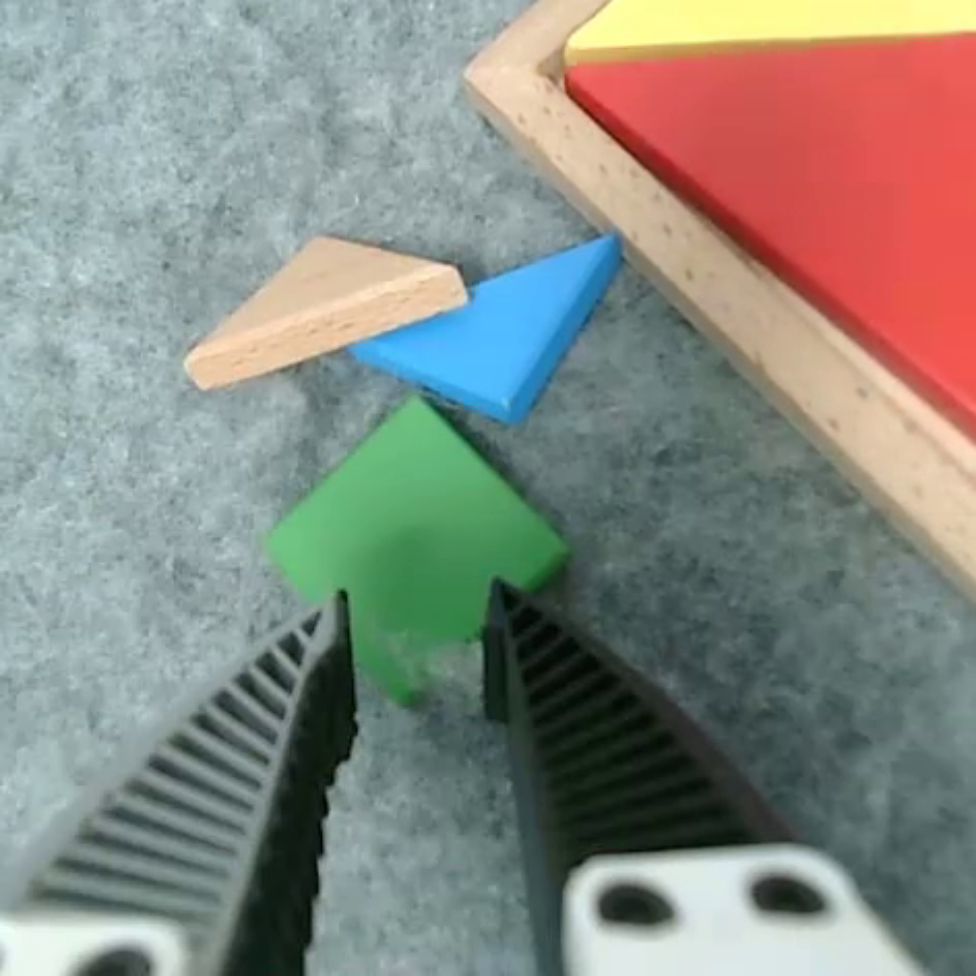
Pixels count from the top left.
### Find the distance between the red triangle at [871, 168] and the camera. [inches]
5.2 inches

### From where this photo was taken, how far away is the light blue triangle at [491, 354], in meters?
0.136 meters

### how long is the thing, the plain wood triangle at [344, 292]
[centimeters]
3.7 centimeters

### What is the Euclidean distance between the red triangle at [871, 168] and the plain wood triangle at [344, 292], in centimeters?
7.6 centimeters

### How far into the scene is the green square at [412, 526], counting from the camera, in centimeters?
13.6 centimeters

